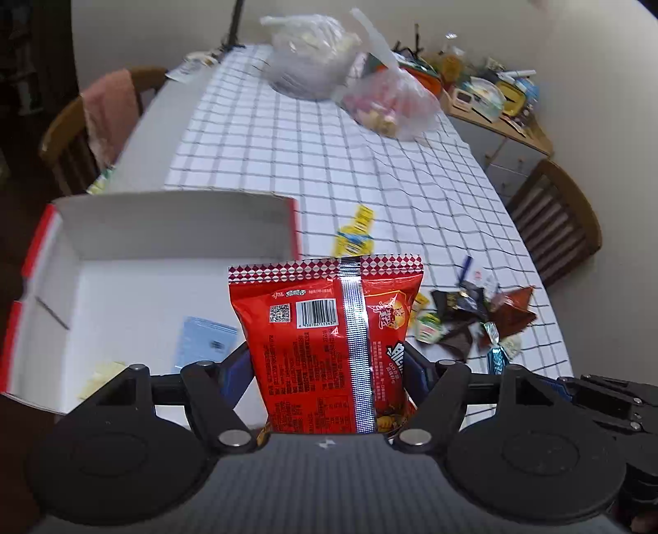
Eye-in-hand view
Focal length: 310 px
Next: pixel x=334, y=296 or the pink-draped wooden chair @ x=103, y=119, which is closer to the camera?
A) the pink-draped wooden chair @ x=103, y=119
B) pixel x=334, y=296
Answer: B
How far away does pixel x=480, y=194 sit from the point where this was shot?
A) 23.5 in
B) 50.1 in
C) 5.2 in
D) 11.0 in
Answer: A
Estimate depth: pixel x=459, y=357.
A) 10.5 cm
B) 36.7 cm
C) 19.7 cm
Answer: B
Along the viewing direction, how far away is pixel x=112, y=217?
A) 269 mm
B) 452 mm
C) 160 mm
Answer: A
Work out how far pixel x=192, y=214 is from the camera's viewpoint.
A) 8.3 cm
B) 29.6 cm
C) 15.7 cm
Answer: B
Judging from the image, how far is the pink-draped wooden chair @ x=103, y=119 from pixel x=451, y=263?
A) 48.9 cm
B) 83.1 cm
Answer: B
